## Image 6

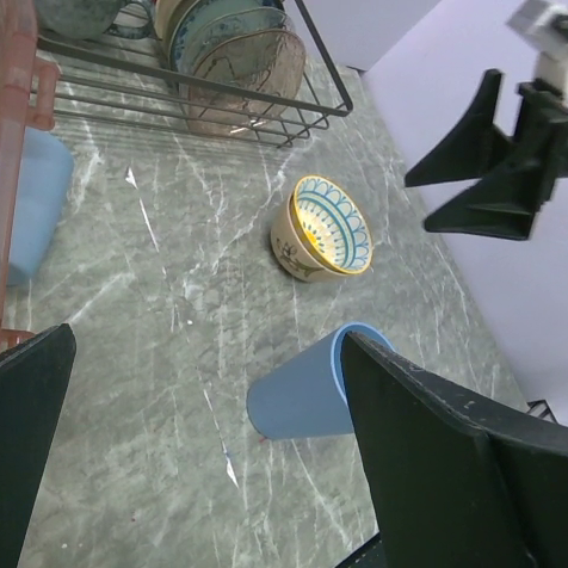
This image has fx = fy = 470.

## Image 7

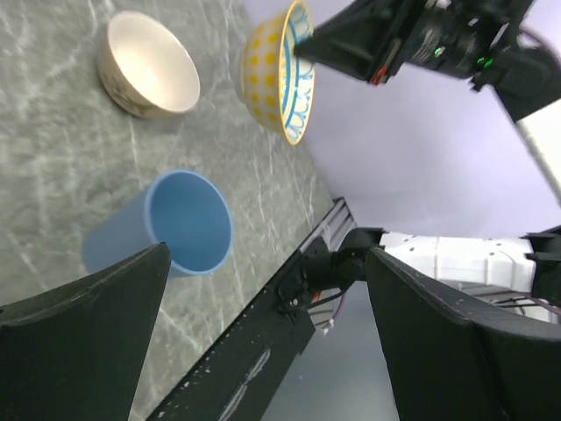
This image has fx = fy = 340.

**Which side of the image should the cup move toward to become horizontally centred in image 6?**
Right

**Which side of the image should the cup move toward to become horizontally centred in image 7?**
Right

